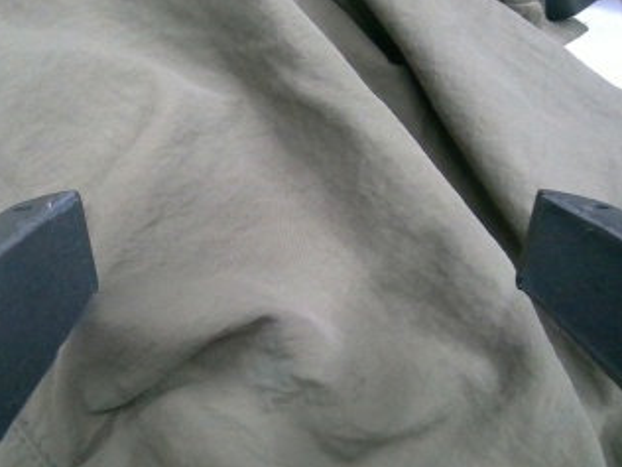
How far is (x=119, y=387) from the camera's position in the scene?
3.32 inches

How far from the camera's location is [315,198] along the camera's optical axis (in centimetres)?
12.3

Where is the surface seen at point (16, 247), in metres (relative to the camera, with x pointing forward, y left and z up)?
(0.059, 0.043, -0.002)

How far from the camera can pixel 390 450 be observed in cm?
9.5

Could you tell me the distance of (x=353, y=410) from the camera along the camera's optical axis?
0.094m

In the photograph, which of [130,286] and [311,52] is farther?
[311,52]

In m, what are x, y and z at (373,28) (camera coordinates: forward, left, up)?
(0.174, -0.025, 0.083)

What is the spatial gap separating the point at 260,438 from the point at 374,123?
0.083 metres

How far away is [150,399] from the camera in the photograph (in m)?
0.087

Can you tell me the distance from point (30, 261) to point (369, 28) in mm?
157

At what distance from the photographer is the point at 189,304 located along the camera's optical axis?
0.091 metres

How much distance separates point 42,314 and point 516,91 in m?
0.177

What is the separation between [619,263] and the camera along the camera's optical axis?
0.224 feet

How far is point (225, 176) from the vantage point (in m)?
0.116

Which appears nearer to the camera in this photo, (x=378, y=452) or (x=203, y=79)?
(x=378, y=452)

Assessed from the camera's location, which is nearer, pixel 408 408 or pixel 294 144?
pixel 408 408

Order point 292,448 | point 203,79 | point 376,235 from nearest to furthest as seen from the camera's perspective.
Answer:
point 292,448, point 376,235, point 203,79

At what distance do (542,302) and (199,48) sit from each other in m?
0.133

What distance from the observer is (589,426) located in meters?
0.098

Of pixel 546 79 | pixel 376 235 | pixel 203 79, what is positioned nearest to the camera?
pixel 376 235

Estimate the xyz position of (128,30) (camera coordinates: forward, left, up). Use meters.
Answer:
(0.150, 0.066, 0.073)

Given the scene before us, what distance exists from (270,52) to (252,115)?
20 mm

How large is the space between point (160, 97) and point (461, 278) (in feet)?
0.335
